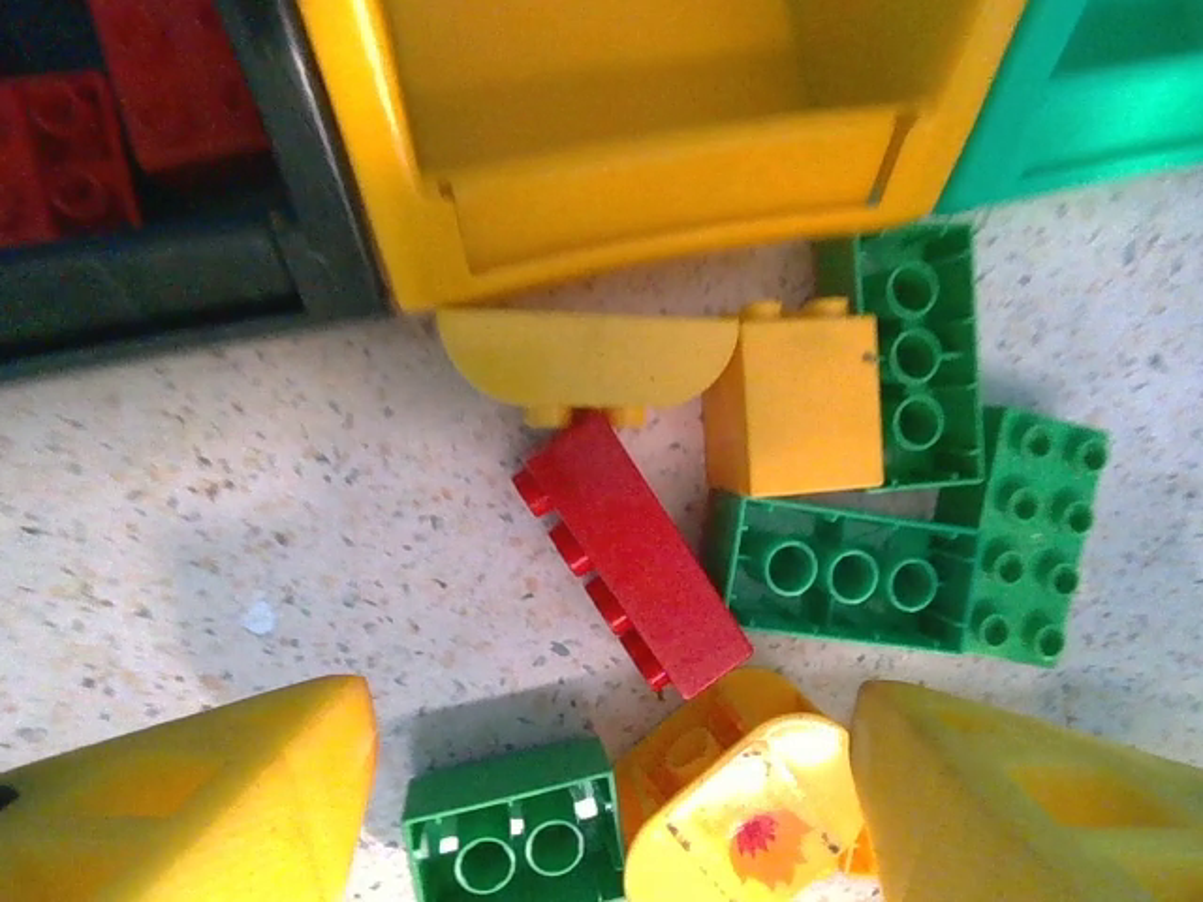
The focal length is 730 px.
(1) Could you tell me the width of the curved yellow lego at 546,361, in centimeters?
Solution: Best guess: 1.9cm.
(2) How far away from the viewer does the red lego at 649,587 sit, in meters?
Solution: Depth: 0.163m.
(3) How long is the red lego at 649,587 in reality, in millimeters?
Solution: I'd guess 66mm.
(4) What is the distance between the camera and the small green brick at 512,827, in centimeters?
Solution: The camera is 16.5cm from the small green brick at 512,827.
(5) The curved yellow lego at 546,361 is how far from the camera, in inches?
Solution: 6.0in or so.
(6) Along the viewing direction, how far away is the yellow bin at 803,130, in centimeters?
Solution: Estimated at 14.3cm.
